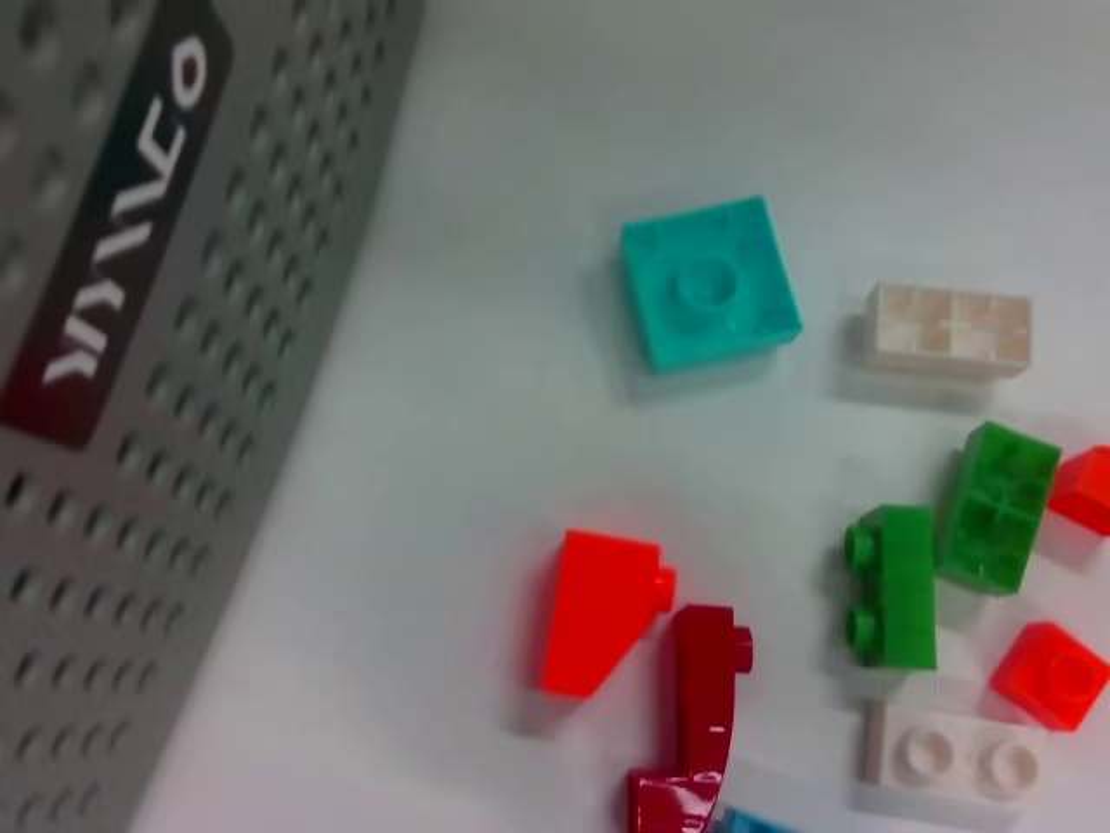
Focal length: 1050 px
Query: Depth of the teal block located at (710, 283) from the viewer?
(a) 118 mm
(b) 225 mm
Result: (b) 225 mm
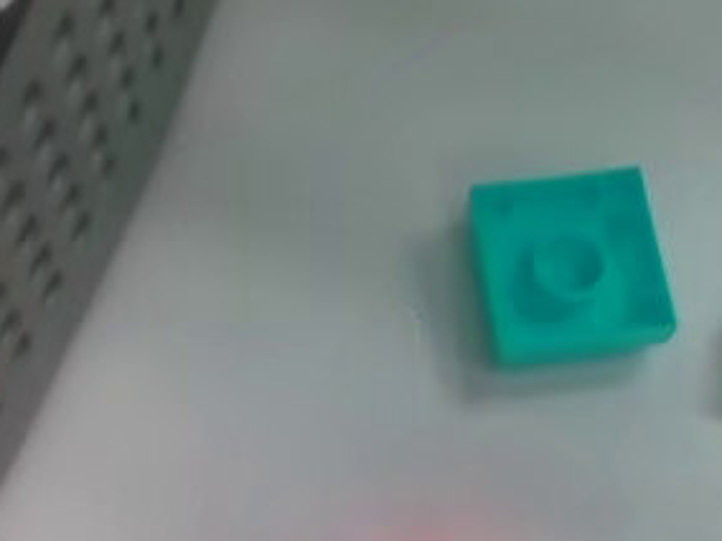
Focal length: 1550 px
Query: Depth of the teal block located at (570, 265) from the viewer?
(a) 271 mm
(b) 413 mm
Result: (a) 271 mm
